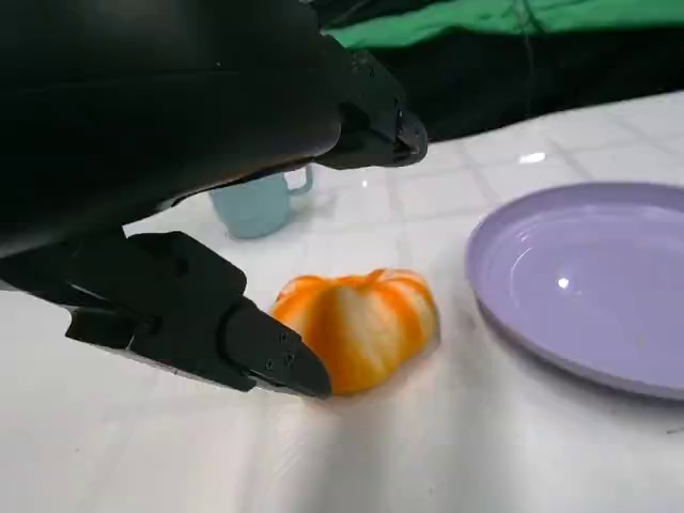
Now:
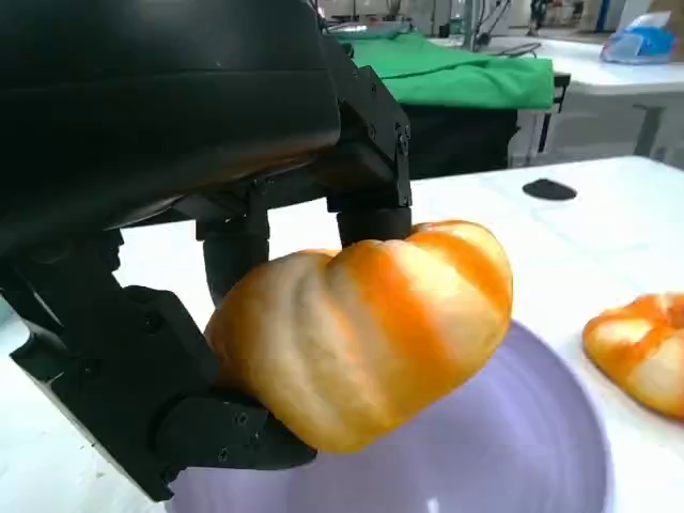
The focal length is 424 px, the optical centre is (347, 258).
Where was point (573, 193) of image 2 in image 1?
out of view
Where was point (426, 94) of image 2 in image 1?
[608, 16]
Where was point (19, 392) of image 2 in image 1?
[324, 266]
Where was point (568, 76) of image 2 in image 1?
out of view
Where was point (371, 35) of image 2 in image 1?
out of view
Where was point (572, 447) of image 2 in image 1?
out of view
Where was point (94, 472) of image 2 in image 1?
hidden
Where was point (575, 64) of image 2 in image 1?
out of view
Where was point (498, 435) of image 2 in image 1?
out of view
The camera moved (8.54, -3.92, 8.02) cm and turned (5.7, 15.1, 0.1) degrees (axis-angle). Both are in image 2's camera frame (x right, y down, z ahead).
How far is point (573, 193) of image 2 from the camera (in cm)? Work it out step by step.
Same point in image 1: out of view, so can't triangulate
Depth ≈ 47.1 cm
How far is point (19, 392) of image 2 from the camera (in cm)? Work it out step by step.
Same point in image 1: (324, 266)
Lens distortion: small
Without the rotation = (324, 266) rotated by (-5.7, -15.1, -0.1) degrees = (207, 310)
Shift in x = 207 − 19 = 188 px
Pixels from centre = 207 − 347 = -140 px
Depth = (focal length × move right − pixels from centre × move ahead) ÷ shift = (424 × 8.54 − (-140) × 8.02) ÷ 188 = (3620.96 − (-1122.8)) ÷ 188 = 4743.76 ÷ 188 = 25.2 cm
